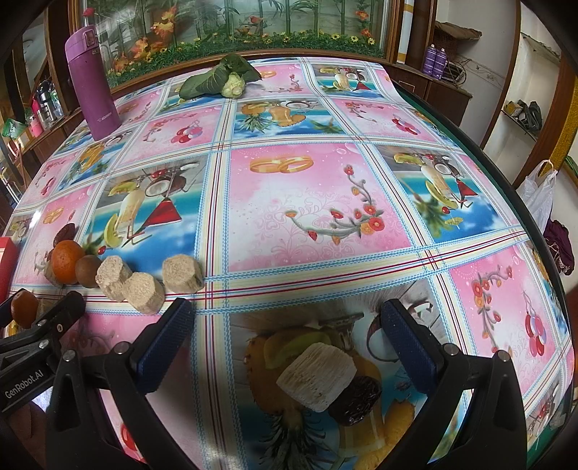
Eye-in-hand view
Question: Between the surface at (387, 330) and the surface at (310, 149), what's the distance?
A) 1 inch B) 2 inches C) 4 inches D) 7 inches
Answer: D)

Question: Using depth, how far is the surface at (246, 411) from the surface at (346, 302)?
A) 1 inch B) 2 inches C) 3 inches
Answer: C)

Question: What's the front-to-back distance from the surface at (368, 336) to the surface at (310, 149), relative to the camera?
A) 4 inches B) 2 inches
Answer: A)

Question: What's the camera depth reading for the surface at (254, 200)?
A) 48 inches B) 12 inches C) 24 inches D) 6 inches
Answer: D)

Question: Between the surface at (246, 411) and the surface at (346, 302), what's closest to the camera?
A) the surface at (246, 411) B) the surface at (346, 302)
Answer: A)

